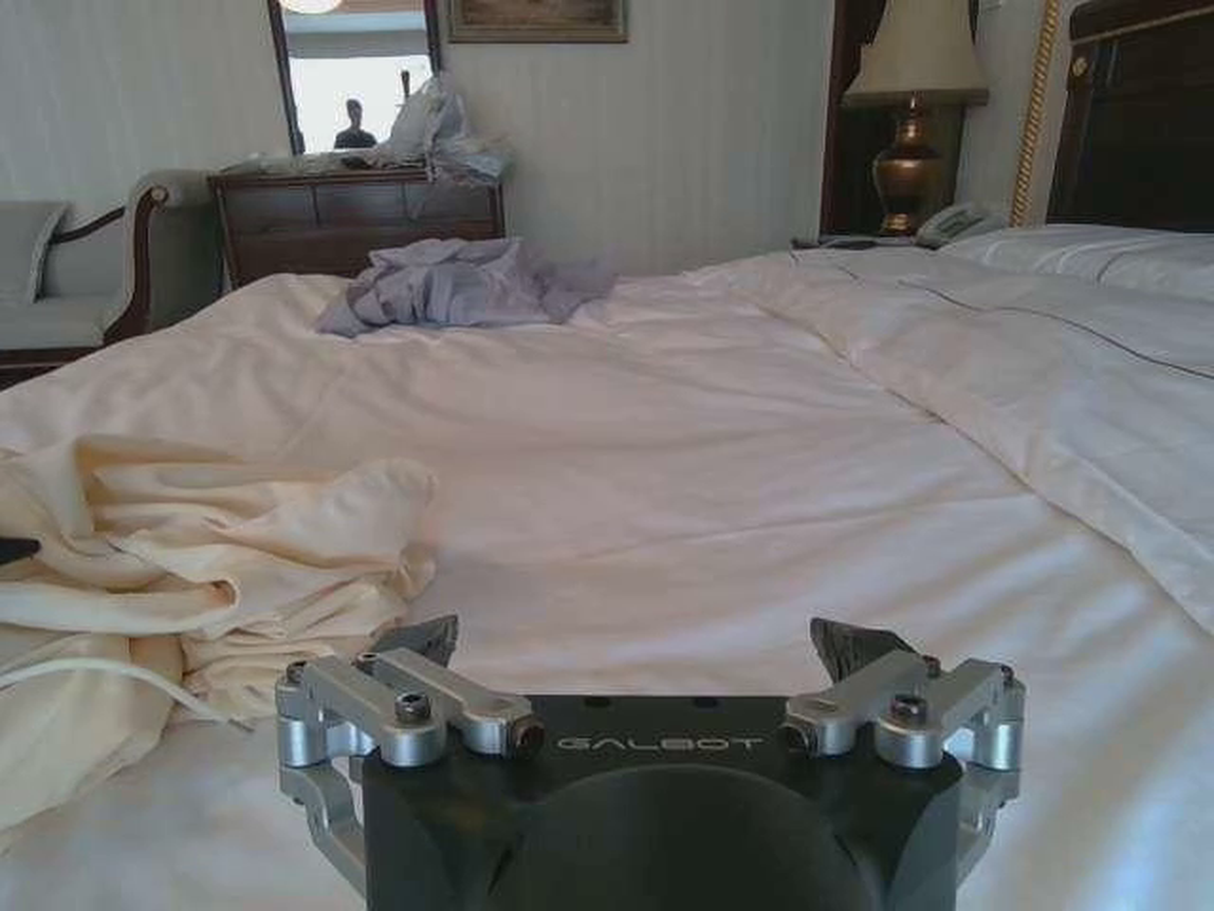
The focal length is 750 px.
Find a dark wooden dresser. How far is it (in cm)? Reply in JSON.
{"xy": [289, 223], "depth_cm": 300.9}
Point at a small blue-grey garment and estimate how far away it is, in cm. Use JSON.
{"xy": [427, 283], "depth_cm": 120.5}
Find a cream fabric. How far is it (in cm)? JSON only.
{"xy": [200, 568], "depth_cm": 36.5}
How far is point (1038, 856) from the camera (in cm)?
28.1
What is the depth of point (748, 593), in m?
0.442
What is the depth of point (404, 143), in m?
3.026
